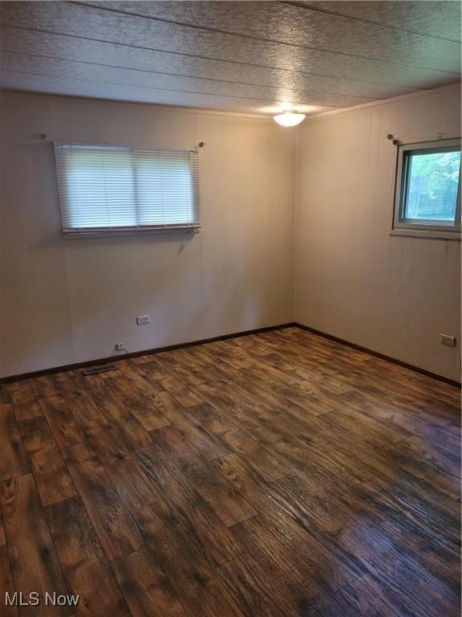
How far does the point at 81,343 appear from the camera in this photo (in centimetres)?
405

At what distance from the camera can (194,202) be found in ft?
14.4

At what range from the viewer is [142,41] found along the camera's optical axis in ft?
7.30

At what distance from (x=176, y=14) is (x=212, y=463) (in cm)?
233

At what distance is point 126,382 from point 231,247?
1862 mm

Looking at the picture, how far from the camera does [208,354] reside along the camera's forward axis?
444cm

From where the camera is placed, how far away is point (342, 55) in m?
2.49

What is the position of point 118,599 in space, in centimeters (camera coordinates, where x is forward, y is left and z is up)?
(170, 45, -115)

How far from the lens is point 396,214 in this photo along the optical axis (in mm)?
3871

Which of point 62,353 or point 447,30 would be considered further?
point 62,353

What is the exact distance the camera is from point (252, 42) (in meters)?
2.27

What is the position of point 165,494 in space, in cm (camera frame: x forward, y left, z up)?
(232, 35, -100)

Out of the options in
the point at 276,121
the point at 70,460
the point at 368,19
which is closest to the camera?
the point at 368,19

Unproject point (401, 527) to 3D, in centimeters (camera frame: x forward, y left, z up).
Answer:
(206, -82, -105)

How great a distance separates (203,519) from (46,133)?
3.21 metres

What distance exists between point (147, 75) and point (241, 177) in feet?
6.05

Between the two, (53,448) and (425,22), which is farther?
(53,448)

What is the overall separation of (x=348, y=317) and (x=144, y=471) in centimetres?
283

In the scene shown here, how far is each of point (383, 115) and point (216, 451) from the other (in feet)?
10.5

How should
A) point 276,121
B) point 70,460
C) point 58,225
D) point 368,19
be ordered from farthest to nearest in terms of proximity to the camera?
point 276,121 → point 58,225 → point 70,460 → point 368,19

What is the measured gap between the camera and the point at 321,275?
484 cm

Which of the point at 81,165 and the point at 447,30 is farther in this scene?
the point at 81,165

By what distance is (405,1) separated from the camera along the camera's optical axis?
1804 mm
